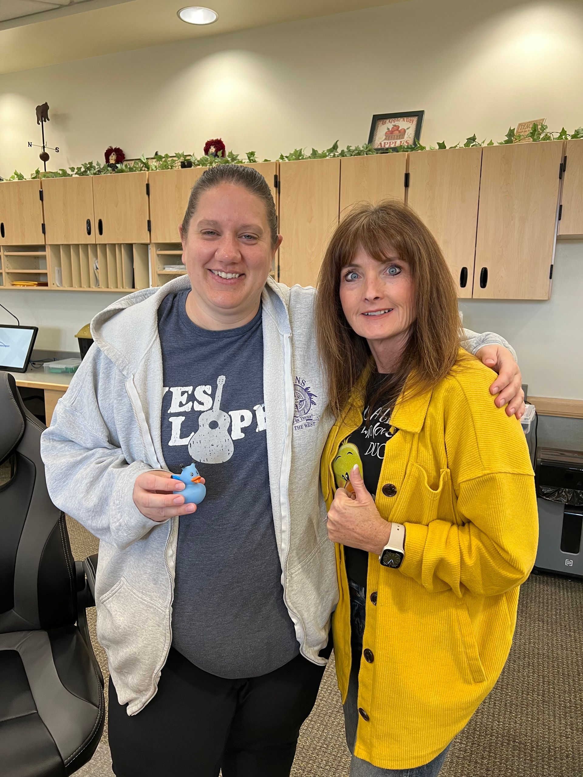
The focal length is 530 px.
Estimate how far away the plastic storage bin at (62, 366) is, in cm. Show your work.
Edges: (42, 365), (79, 365)
True span: about 28.3 cm
Apparent span = 79 - 42 = 37 px
Depth = focal length * true span / apparent span = 530 * 28.3 / 37 = 405.4 cm
